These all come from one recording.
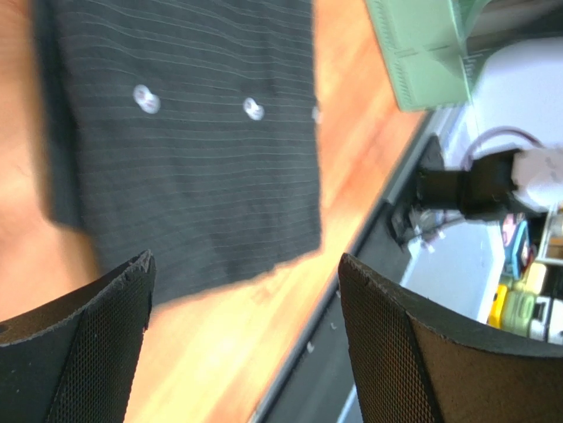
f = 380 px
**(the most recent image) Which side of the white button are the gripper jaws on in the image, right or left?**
Right

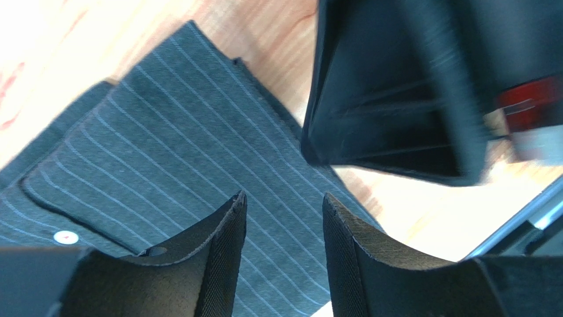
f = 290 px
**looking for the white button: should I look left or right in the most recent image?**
Left

